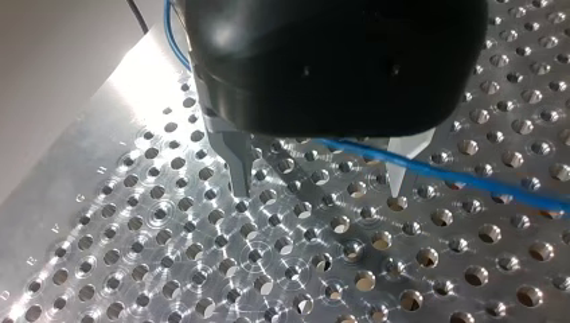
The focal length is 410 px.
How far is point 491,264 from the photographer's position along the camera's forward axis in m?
0.169

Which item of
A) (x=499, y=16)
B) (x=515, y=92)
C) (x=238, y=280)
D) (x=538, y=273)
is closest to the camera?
(x=538, y=273)

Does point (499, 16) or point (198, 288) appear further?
point (499, 16)

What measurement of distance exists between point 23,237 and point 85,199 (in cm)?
3.8

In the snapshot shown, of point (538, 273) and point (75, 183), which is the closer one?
point (538, 273)

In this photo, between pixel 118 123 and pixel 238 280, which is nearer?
pixel 238 280

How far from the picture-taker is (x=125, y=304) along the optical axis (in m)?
0.194

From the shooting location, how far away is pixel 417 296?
16.9cm

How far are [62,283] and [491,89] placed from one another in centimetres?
24.1

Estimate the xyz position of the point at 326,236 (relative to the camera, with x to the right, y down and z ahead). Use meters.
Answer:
(0.017, 0.029, 0.190)

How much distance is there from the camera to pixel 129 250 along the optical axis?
0.208m

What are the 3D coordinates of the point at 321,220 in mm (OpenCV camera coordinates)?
(15, 22, 194)

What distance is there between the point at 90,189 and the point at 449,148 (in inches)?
7.72

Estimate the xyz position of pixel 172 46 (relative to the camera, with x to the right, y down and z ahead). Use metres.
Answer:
(-0.080, -0.087, 0.279)

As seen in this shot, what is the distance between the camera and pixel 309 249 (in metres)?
0.188

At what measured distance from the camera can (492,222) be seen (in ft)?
0.582

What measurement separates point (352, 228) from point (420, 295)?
0.040 metres

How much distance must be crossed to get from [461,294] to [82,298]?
174 millimetres

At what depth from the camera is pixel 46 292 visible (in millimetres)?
206

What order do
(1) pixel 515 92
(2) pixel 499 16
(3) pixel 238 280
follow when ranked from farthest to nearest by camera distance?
1. (2) pixel 499 16
2. (1) pixel 515 92
3. (3) pixel 238 280

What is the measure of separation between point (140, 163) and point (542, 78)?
0.221 m

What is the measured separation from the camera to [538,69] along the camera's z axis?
0.214 metres

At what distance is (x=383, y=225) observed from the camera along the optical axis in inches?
7.35
